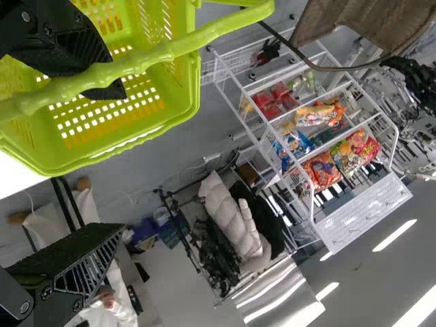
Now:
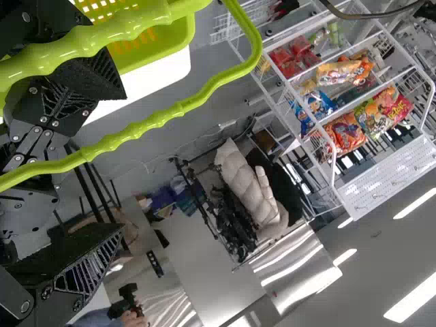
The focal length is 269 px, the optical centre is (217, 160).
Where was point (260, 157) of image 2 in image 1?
[243, 190]
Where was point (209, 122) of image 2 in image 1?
[194, 155]
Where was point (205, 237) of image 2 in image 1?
[187, 270]
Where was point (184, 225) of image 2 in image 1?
[166, 258]
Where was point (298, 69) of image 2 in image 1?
[279, 111]
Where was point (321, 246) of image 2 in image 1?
[303, 280]
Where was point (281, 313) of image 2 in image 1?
out of view
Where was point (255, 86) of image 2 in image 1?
[238, 122]
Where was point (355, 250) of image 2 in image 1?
[338, 284]
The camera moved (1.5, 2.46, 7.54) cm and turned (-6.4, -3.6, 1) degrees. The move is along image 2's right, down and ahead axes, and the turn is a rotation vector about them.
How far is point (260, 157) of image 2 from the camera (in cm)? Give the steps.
In image 1: (243, 190)
Lens distortion: small
Corrected for the turn = (243, 190) rotated by (6.4, 3.6, -1) degrees = (260, 159)
Disparity in y = 159 - 157 = 2 px, too small to triangulate
Depth ≈ 358.5 cm
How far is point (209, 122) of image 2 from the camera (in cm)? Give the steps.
In image 1: (194, 155)
Lens distortion: small
Corrected for the turn = (194, 155) rotated by (6.4, 3.6, -1) degrees = (211, 125)
Disparity in y = 125 - 122 = 3 px, too small to triangulate
Depth ≈ 305.1 cm
